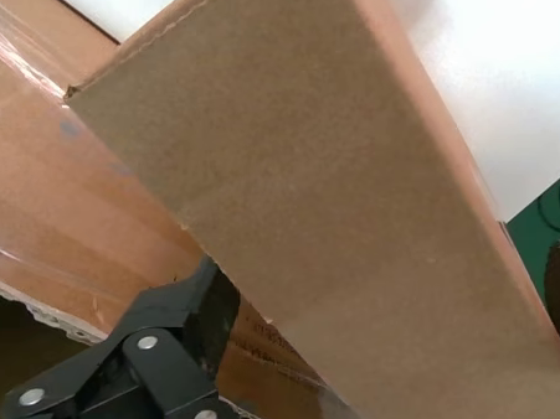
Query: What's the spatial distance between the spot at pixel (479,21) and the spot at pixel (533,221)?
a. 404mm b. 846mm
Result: b
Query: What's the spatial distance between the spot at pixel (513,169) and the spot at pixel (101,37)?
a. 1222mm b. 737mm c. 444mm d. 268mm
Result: d
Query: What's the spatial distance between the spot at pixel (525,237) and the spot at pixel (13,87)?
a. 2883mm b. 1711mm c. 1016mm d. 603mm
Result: c
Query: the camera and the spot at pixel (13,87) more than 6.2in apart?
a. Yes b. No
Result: a
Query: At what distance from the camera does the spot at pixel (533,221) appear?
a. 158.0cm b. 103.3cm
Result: b
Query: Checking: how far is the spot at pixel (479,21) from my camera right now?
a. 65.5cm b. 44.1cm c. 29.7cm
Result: c
